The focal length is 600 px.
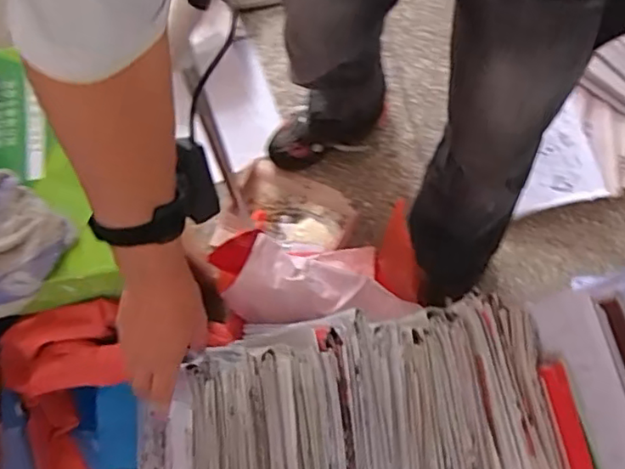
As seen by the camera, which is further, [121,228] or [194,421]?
[194,421]

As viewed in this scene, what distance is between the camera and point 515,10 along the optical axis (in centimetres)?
56.3

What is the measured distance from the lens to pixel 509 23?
0.573m

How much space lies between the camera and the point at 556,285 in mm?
1153

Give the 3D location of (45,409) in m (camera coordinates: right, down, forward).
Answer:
(-0.350, 0.230, 0.795)

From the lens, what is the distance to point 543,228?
1.185 m

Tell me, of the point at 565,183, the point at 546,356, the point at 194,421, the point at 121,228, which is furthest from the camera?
the point at 565,183

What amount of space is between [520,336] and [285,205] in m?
0.686

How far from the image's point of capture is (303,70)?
0.876 metres

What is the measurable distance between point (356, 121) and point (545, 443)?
2.318 feet

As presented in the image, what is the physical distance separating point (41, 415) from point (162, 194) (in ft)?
1.620

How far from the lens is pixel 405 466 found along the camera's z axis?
1.933 ft

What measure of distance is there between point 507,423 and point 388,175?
72.3 cm

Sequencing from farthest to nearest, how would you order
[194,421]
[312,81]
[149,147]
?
[312,81], [194,421], [149,147]

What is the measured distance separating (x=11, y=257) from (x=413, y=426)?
466 mm

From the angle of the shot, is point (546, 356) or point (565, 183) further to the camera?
point (565, 183)

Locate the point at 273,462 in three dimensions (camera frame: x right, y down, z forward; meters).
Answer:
(-0.037, 0.221, 0.575)

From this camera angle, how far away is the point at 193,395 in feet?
1.921

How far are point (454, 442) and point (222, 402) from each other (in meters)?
0.240

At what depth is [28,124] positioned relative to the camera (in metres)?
0.732

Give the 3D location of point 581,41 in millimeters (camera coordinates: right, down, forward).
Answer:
(264, -189, 578)

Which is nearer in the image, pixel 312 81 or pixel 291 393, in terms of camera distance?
pixel 291 393

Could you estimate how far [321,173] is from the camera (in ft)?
4.246
